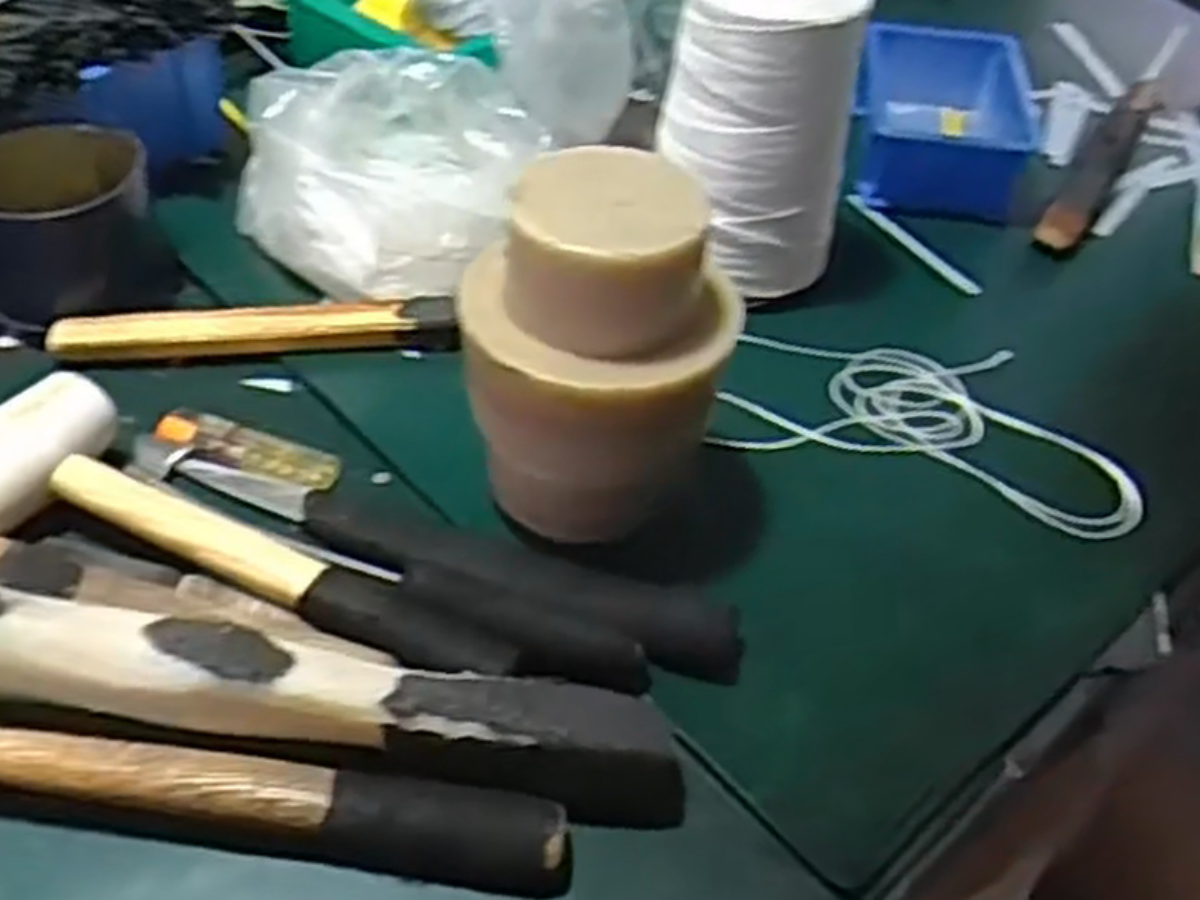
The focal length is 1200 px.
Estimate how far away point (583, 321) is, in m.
0.445
